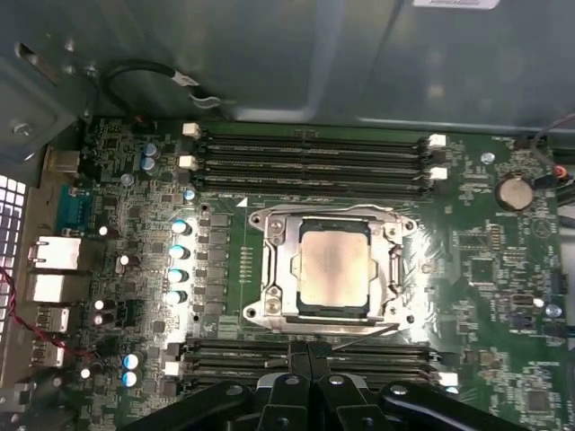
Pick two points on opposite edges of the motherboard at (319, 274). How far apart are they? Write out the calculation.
Actual span ≈ 28.6 cm
Opposite edges: (92, 274), (561, 274)
Span in the image = 561 - 92 = 469 px
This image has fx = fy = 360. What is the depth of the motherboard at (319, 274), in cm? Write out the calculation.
Depth = focal length * actual span / span in the image = 360 * 28.6 / 469 = 22.0 cm
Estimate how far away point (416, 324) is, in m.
0.213
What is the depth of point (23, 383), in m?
0.180
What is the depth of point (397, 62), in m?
0.167
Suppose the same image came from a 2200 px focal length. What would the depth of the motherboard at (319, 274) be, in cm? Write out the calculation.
Depth = focal length * actual span / span in the image = 2200 * 28.6 / 469 = 134.2 cm
